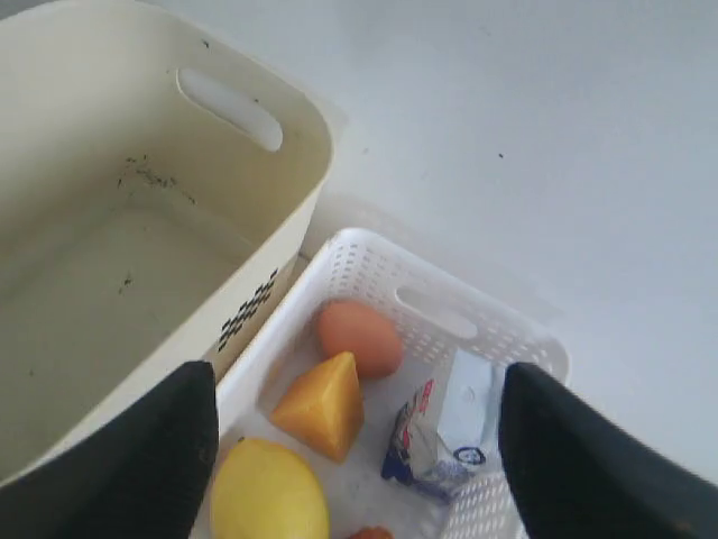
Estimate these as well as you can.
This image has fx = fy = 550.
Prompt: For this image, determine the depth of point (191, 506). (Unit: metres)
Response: Depth: 0.103 metres.

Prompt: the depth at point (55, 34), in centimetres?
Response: Estimated at 30.1 centimetres.

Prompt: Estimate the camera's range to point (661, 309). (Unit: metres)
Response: 0.276 metres.

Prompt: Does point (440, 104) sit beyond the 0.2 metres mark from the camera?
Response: Yes

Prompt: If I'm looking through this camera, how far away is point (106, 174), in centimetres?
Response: 38.6 centimetres or so.

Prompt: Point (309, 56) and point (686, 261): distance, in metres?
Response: It's about 0.200 metres.

